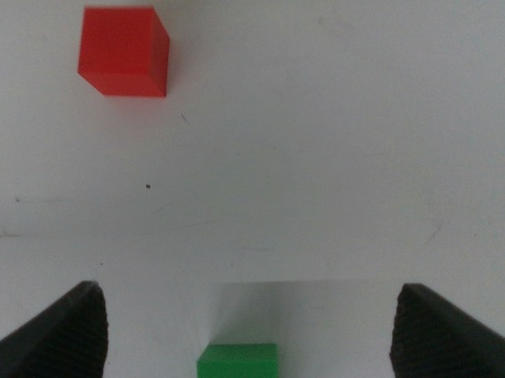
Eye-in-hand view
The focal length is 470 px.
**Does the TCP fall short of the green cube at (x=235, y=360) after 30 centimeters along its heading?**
No

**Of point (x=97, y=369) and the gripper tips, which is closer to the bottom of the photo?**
Point (x=97, y=369)

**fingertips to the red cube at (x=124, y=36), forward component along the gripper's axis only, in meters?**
0.243 meters

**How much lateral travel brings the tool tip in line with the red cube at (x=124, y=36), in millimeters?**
Left 75 millimeters

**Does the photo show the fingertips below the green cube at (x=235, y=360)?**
No

